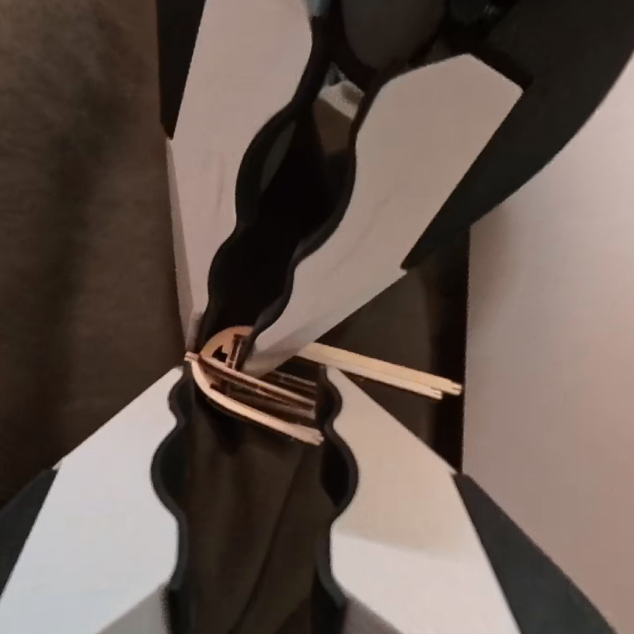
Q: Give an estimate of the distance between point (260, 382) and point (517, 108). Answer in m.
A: ~0.087 m.
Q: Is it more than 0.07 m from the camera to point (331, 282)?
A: Yes.
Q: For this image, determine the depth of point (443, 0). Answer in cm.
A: ~12.2 cm.
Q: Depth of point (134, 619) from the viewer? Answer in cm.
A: ~5.7 cm.
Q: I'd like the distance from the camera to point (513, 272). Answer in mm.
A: ~197 mm.
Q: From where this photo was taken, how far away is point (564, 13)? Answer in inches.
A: ~4.2 in.
